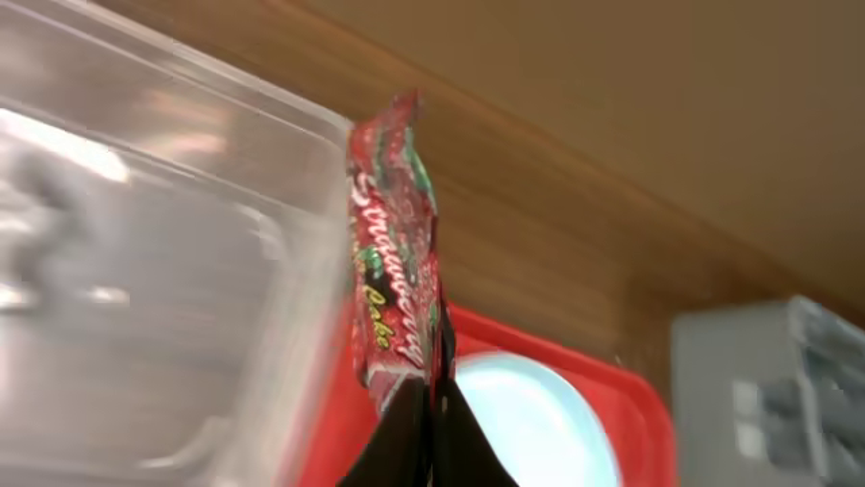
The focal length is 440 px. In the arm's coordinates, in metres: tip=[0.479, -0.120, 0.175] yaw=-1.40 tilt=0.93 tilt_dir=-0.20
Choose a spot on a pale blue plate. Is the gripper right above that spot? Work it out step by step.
Pale blue plate: pixel (542, 428)
Going straight down, the gripper lands at: (288, 413)
Error right in the picture ≈ 0.178 m
Error up in the picture ≈ -0.006 m
Picture right, in the arm's axes = (cos(yaw), sin(yaw)) = (cos(-1.40), sin(-1.40)) = (0.170, -0.985)
Picture up, in the arm's axes = (-sin(yaw), cos(yaw)) = (0.985, 0.170)
Move = error right · picture right + error up · picture up = 0.178 · (0.170, -0.985) + (-0.006) · (0.985, 0.170) = (0.024, -0.176) m
New position = tip + move = (0.479, -0.120) + (0.024, -0.176) = (0.503, -0.296) m
Distance to move = √(0.024² + (-0.176)²) = 0.178 m
Lined up (within 0.02 m)? 0.178 ≥ 0.02, so no
